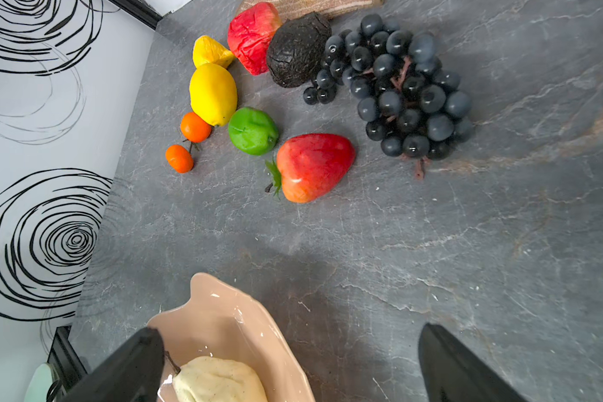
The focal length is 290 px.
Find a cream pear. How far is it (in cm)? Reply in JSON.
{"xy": [220, 397], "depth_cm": 23.0}
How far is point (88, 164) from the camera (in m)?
0.675
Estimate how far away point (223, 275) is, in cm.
35.1
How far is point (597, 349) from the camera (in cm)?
15.3
